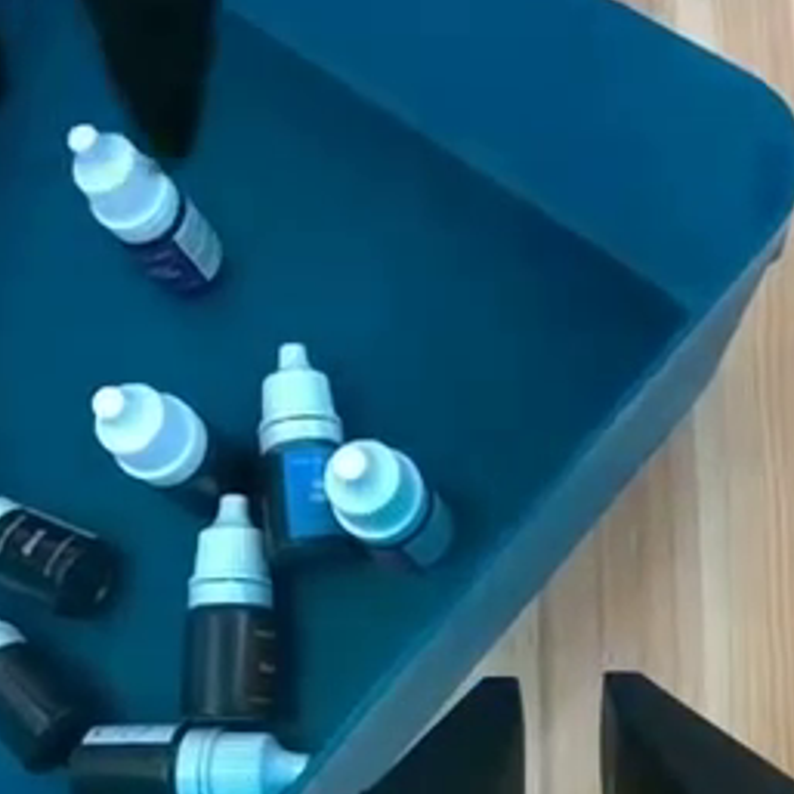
Measure longest side of the tiny white-capped bottle near (x=143, y=211). Reply in plain English.
Tip to tip, the tiny white-capped bottle near (x=143, y=211) measures about 1.8 inches.
Estimate the actual length of the dark food coloring bottle near (x=233, y=668). Reply in plain English.
The length of the dark food coloring bottle near (x=233, y=668) is about 1.9 inches.
Before I do anything, I need to know how wide the tiny white-capped bottle near (x=143, y=211) is. Reply in plain English.
A gripper closing on the tiny white-capped bottle near (x=143, y=211) needs an opening of about 0.6 inches.
I need the width of the dark food coloring bottle near (x=233, y=668). Reply in plain English.
The dark food coloring bottle near (x=233, y=668) has a width of 0.7 inches.
How much distance lies between the dark food coloring bottle near (x=233, y=668) and the tiny white-capped bottle near (x=143, y=211), point to point? Reply in plain English.
The distance of the dark food coloring bottle near (x=233, y=668) from the tiny white-capped bottle near (x=143, y=211) is about 3.9 inches.
